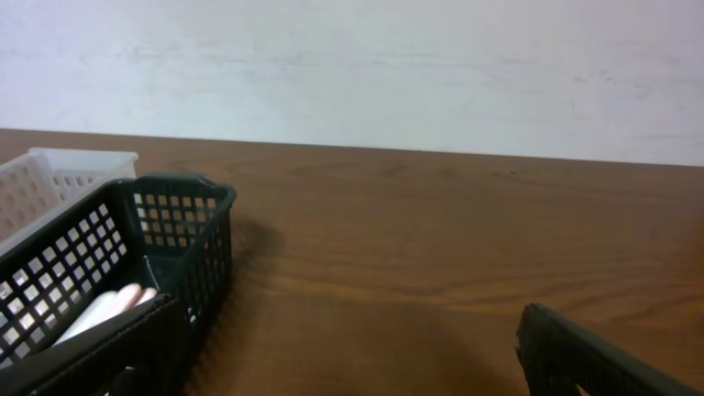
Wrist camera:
- I need to know whether the black basket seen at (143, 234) is less than 60 centimetres from the hand's fingertips.
(a) Yes (b) No
- a
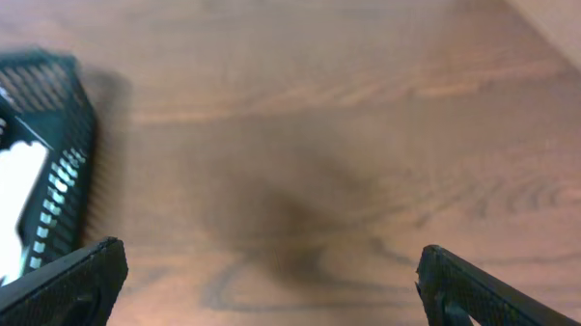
- I need to know whether the black basket seen at (26, 103) is less than 30 centimetres from the hand's fingertips.
(a) No (b) Yes
- a
